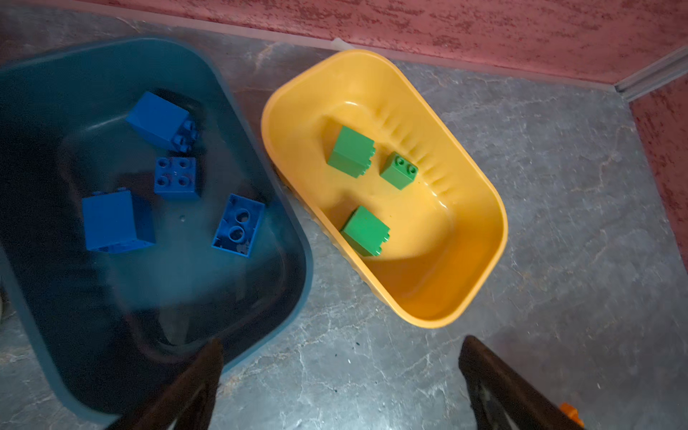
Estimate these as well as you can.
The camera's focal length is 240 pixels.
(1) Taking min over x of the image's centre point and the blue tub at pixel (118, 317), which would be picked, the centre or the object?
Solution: the object
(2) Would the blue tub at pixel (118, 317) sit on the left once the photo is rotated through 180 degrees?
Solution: no
